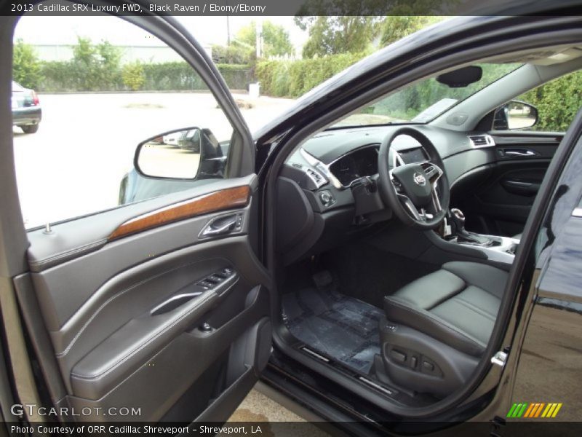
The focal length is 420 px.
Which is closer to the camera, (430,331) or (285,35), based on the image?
(430,331)

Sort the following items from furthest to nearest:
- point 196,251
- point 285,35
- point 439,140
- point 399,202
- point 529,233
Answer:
point 285,35, point 439,140, point 399,202, point 196,251, point 529,233

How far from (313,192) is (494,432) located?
125 cm

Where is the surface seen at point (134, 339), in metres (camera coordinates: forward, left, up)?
(1.16, 0.43, -0.33)

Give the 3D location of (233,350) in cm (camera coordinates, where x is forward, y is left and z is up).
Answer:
(159, 22, -50)

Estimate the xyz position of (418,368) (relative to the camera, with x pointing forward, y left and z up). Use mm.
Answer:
(1622, -496, -580)

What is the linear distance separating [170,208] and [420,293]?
1120 millimetres

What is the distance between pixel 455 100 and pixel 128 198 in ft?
9.70

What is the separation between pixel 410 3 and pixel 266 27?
31.2 ft

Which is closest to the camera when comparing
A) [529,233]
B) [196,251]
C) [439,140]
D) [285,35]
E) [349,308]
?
[529,233]

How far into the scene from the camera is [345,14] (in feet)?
47.7

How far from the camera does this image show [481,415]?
1261 mm

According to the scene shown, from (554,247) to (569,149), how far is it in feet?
0.86

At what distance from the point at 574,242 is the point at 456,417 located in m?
0.68

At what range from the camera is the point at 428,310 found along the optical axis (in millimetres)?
1680

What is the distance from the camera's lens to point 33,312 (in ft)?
3.13

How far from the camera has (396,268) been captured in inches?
105

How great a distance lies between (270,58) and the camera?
17047 mm

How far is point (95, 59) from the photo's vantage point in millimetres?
1098

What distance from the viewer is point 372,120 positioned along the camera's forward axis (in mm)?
2881

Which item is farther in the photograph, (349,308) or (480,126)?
(480,126)

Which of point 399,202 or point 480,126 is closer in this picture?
point 399,202

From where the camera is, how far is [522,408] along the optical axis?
1166 millimetres
